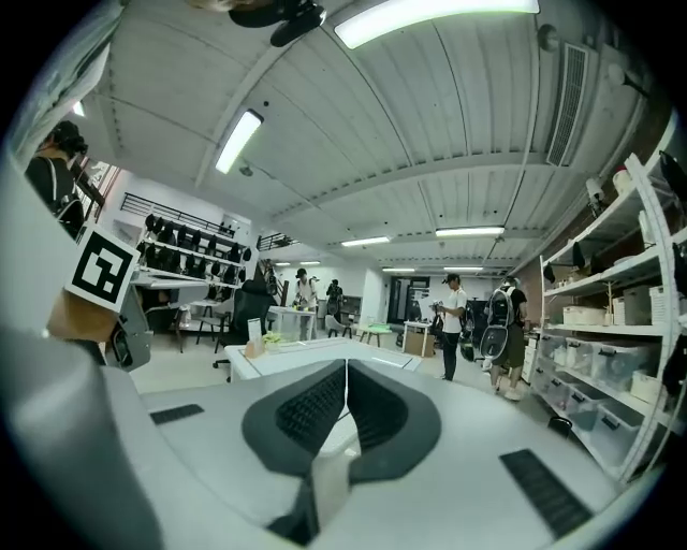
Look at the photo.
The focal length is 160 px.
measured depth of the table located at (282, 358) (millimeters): 611
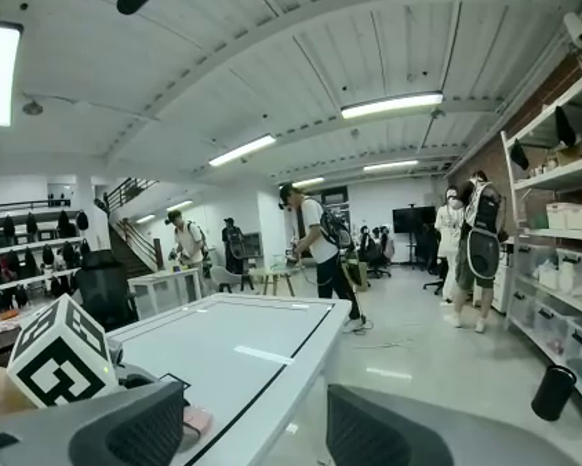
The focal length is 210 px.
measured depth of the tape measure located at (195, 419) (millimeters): 167
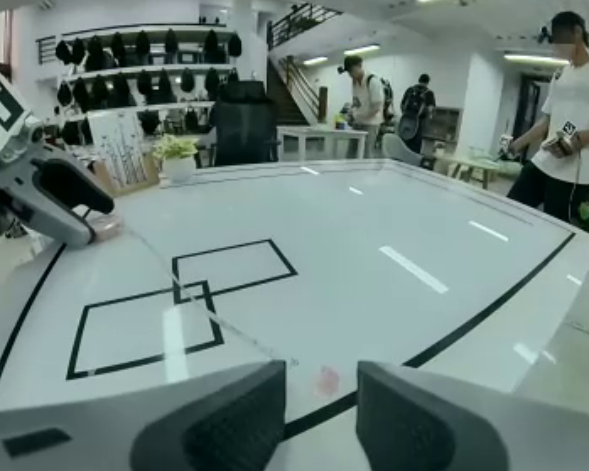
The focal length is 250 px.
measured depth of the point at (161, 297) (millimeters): 179
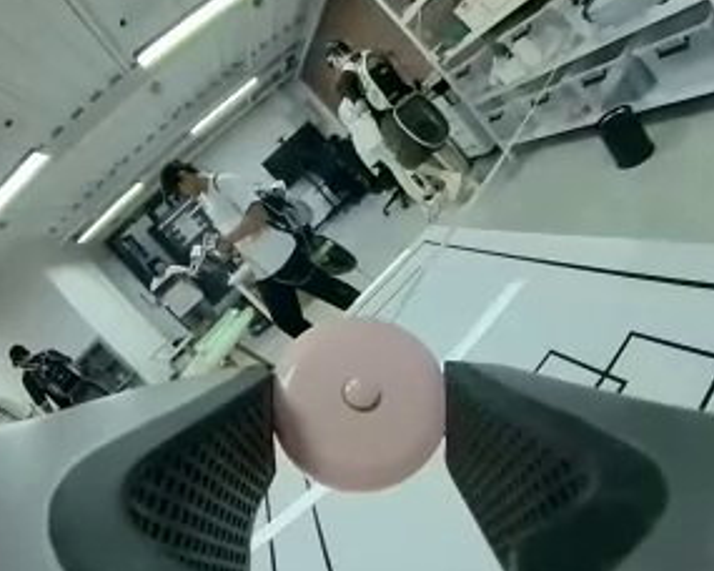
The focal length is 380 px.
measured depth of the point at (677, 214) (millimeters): 1301
